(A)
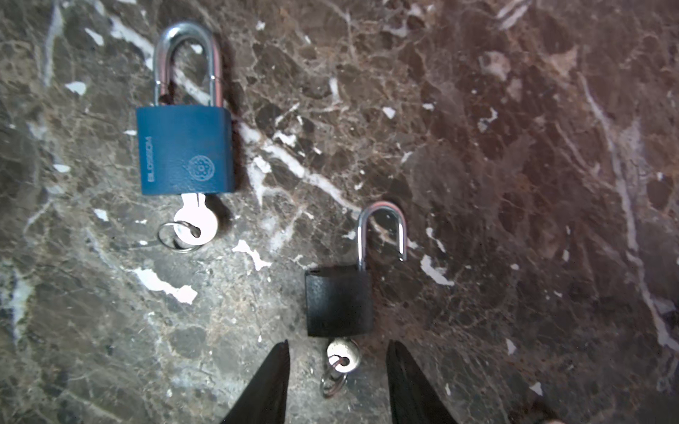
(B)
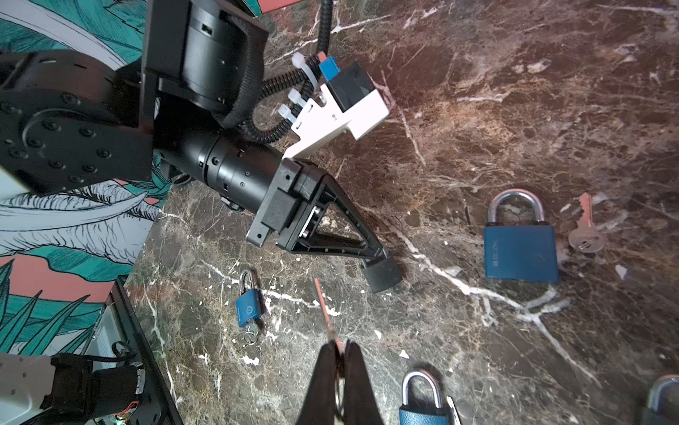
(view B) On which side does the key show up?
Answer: right
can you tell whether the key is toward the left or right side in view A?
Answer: left
